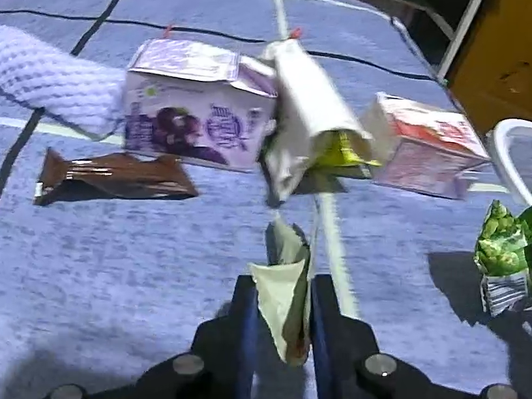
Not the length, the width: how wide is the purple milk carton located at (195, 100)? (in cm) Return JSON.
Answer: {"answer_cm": 7.2}
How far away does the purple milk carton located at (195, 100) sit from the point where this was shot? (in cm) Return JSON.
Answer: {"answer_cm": 18.2}
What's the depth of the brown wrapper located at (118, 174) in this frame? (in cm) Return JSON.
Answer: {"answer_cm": 16.9}
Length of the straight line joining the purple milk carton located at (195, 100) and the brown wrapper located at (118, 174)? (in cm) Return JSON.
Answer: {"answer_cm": 4.9}
